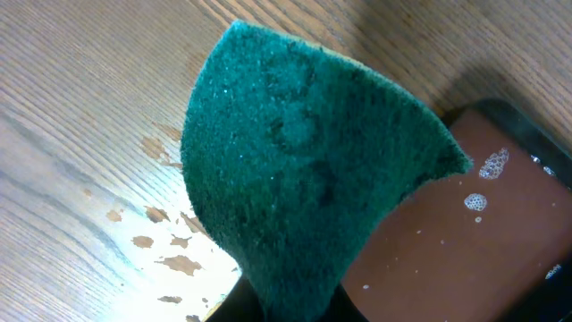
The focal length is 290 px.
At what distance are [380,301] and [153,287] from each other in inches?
9.22

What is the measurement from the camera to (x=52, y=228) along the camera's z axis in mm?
294

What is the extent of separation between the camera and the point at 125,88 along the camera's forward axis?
265 millimetres

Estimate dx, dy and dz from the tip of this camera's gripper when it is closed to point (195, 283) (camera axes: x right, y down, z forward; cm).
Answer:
(-9.5, 9.3, 20.4)

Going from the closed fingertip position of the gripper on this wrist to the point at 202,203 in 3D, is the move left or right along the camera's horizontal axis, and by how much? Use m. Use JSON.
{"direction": "left", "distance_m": 0.021}

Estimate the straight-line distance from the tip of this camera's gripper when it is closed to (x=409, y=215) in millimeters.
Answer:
212

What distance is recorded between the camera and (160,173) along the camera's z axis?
0.28 meters

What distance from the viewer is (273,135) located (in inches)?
2.59

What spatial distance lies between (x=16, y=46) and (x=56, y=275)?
0.23 m

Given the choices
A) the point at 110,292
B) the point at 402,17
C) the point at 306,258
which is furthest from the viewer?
the point at 110,292

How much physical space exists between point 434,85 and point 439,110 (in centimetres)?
2.2

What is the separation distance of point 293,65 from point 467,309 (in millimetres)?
328

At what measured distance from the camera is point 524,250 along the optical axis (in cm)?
27.2

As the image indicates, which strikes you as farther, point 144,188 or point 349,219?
point 144,188

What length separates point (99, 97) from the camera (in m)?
0.27

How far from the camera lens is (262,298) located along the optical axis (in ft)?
0.21

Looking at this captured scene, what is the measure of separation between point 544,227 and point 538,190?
37mm

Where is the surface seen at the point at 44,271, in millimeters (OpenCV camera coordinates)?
(-258, 116, 304)

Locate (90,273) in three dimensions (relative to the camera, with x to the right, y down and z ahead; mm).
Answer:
(-208, 117, 302)

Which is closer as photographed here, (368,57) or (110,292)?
(368,57)

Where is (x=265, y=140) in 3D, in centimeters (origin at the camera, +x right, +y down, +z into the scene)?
(-0.5, -0.5, 6.6)

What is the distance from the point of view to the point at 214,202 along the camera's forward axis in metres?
0.07

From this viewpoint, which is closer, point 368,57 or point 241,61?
point 241,61

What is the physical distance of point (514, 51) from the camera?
24.6 centimetres

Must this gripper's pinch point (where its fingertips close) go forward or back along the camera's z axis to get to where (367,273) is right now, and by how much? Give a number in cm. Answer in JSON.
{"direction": "forward", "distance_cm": 18.9}

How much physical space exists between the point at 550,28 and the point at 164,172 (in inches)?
14.27

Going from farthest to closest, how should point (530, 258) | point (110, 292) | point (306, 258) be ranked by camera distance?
1. point (110, 292)
2. point (530, 258)
3. point (306, 258)
